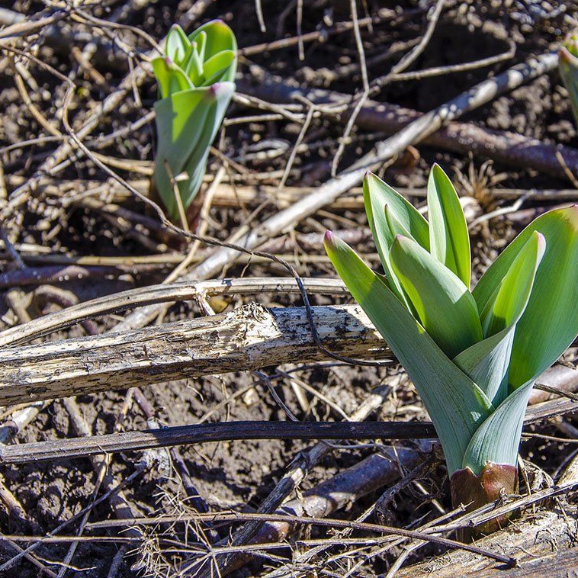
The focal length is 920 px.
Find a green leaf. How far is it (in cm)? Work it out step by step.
Location: (416, 354)
Edges: (330, 232), (470, 439)
Size in the image = sqrt((470 - 330)**2 + (439 - 232)**2) = 250 px
Actual size ~ 7.8 cm
Depth = focal length * actual size / size in the image = 920 * 7.8 / 250 = 28.7 cm
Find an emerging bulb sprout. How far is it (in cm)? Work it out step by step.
Location: (470, 323)
Edges: (431, 170), (515, 492)
Size in the image = sqrt((515 - 431)**2 + (492 - 170)**2) = 333 px
Actual size ~ 10.5 cm
Depth = focal length * actual size / size in the image = 920 * 10.5 / 333 = 29.0 cm
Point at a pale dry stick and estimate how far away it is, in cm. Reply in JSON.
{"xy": [401, 142], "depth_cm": 49.2}
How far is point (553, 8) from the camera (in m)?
0.544
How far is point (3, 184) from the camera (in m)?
0.474
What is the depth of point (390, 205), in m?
0.313
